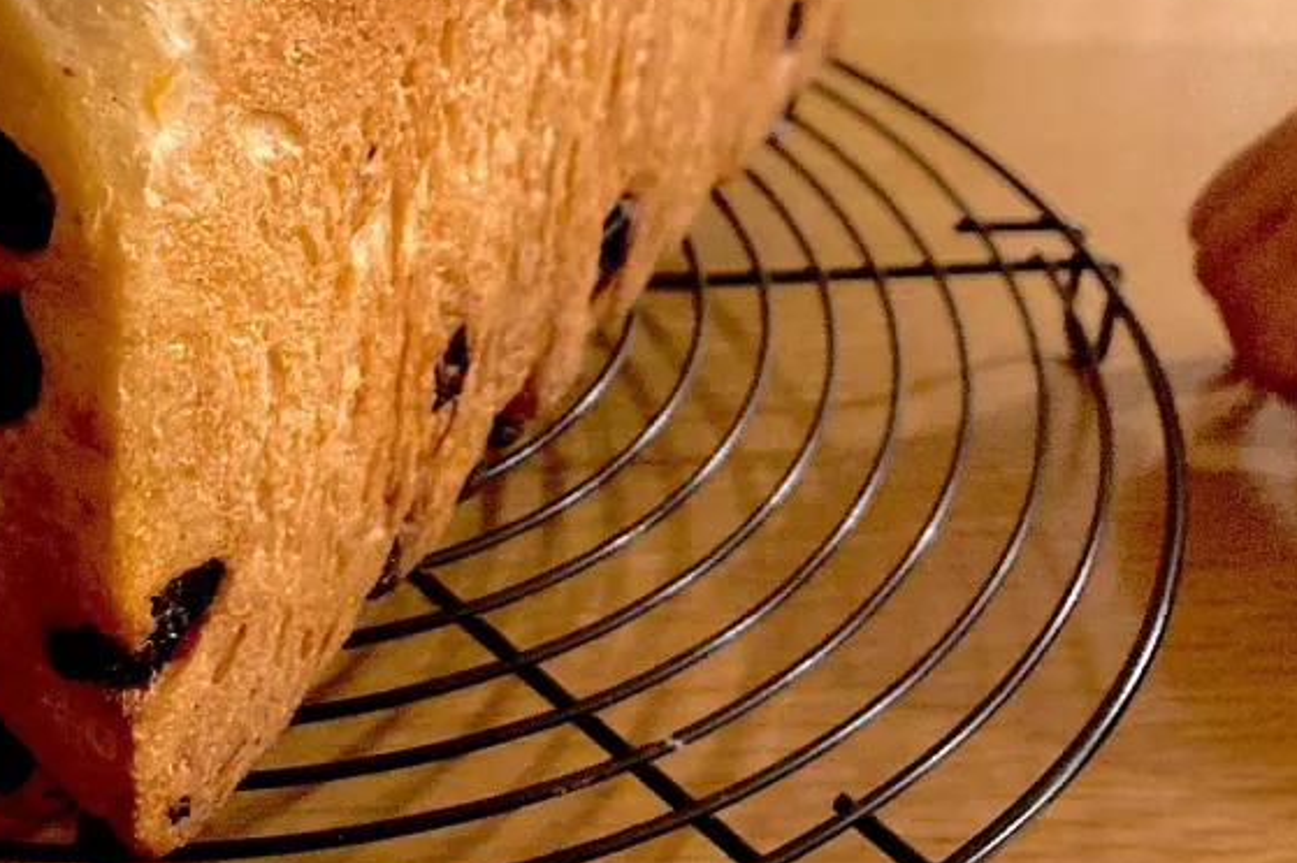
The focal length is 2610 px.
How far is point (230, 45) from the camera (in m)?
0.279
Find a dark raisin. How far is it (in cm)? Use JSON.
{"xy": [151, 653], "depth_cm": 29.6}
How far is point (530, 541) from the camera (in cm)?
38.7
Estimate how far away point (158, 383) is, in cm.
28.2
